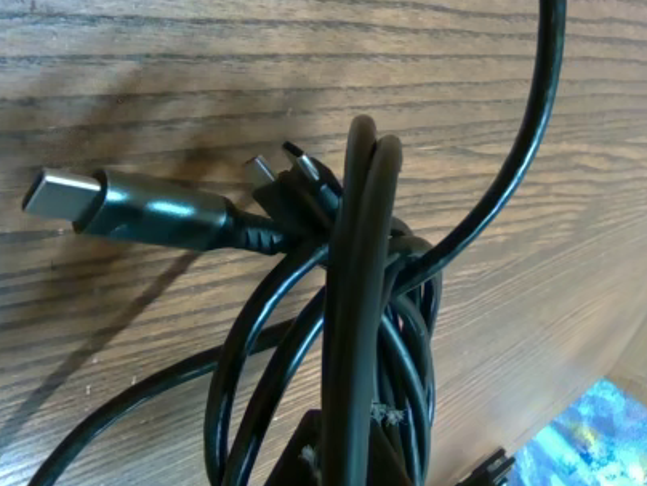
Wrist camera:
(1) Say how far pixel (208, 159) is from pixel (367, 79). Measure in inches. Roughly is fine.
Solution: 2 in.
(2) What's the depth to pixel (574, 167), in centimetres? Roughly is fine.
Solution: 29 cm.
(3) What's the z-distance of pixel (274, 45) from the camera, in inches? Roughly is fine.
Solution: 5 in.
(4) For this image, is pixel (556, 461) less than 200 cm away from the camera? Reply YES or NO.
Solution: YES.
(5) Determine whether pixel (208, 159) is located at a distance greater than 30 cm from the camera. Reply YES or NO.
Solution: NO.
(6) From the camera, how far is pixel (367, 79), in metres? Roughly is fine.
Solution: 0.15 m.
